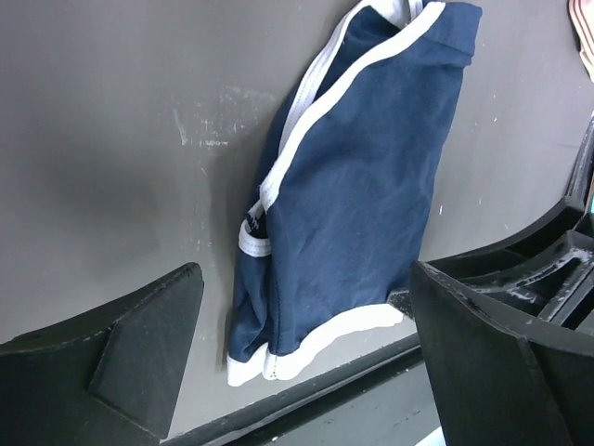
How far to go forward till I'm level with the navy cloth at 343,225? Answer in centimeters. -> 5.1 cm
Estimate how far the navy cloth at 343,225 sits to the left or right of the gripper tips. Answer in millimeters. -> right 23 mm
